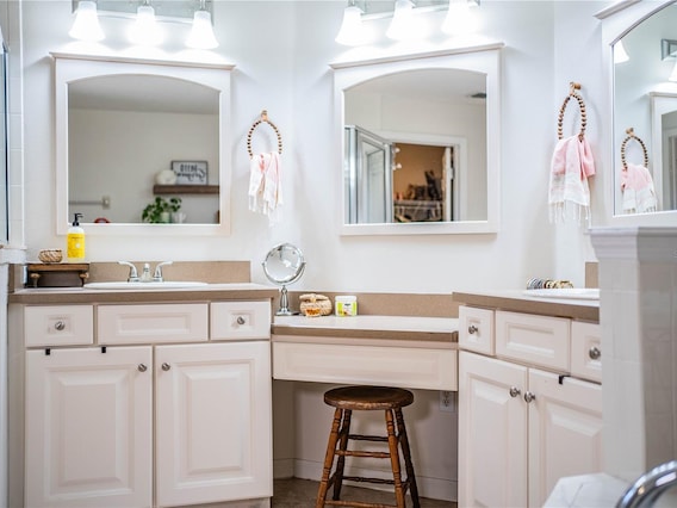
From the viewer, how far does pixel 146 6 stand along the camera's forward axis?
2.98 m

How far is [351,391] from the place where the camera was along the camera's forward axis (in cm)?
262

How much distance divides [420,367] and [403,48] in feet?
4.59

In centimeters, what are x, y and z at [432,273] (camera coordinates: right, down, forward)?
(40, 8, 290)

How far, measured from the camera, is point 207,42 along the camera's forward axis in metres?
3.02

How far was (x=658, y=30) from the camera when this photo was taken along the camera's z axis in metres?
2.25

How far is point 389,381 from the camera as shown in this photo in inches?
97.9

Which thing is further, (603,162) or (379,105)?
(379,105)

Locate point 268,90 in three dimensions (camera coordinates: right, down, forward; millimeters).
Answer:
(-321, -754, 3104)

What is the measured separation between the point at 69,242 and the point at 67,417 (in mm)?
756

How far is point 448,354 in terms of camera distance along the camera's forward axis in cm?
241

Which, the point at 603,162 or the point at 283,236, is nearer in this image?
the point at 603,162

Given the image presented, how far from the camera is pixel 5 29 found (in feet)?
9.17

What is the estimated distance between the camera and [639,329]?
1.35 metres

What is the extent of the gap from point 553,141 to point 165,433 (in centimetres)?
190

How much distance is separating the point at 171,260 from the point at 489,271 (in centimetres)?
139

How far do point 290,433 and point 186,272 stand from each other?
871mm

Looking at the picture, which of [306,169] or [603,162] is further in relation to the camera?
[306,169]

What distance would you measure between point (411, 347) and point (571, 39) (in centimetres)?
138

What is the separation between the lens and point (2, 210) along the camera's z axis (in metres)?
2.69

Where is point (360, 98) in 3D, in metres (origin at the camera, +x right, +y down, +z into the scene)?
(0.10, -0.69, 3.00)
